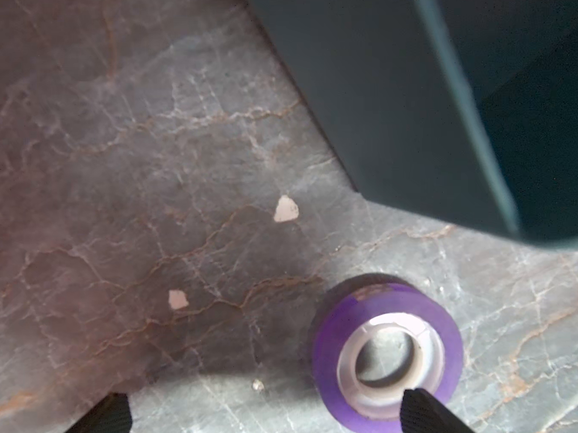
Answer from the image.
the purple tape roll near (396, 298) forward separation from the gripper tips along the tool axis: 1.9 cm
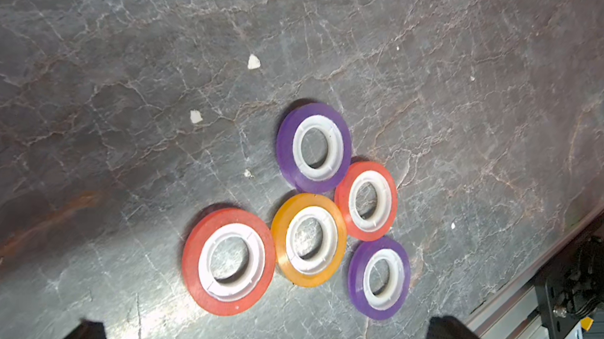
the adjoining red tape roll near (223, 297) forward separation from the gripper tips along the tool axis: 6.8 cm
